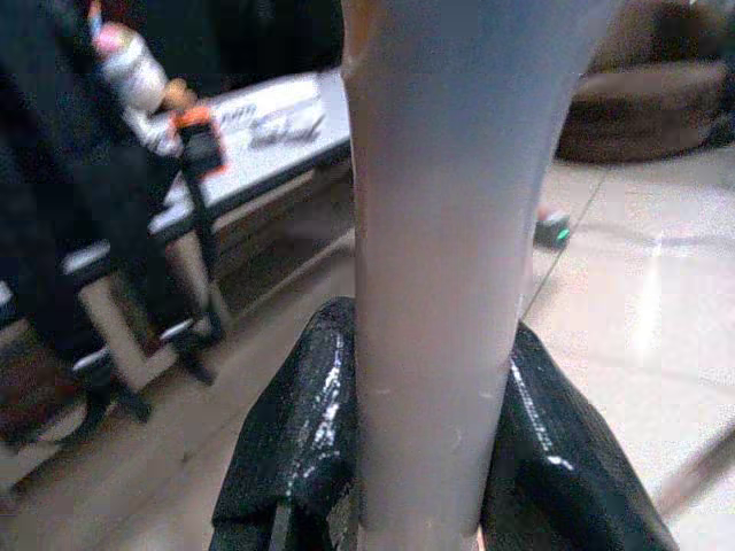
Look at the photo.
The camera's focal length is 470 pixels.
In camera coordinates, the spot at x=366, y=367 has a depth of 63 millimeters.
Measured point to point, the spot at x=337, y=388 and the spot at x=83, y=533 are 1092 millimeters apart.
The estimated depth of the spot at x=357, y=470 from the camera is 68 millimeters.
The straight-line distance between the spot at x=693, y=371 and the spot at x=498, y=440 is 1113 millimeters.
